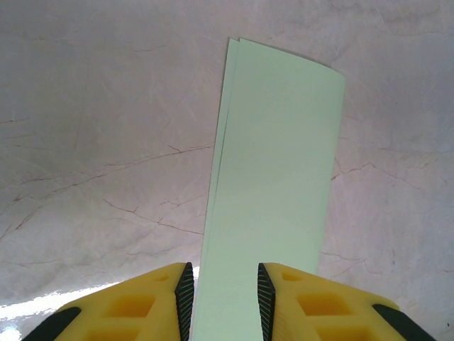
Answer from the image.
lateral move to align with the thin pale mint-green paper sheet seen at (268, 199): 3.0 centimeters right.
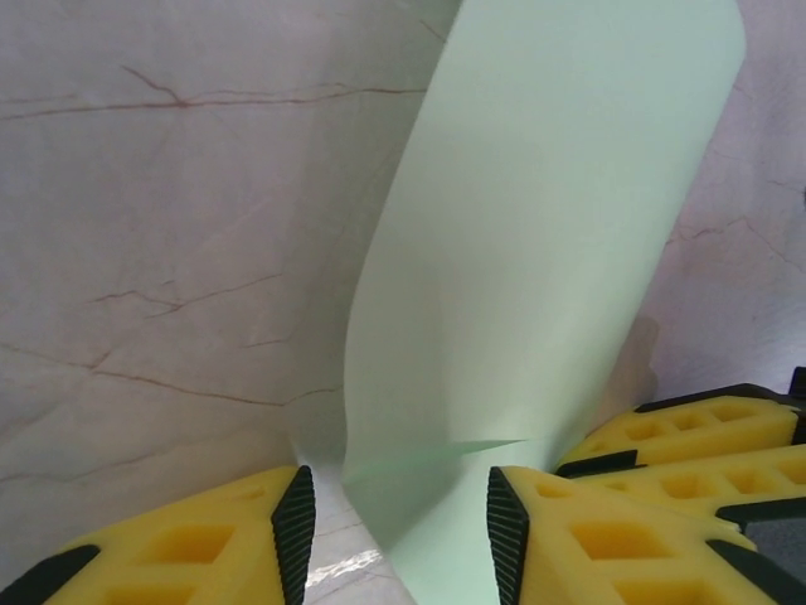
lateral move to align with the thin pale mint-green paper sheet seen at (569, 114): 3.7 centimeters right.
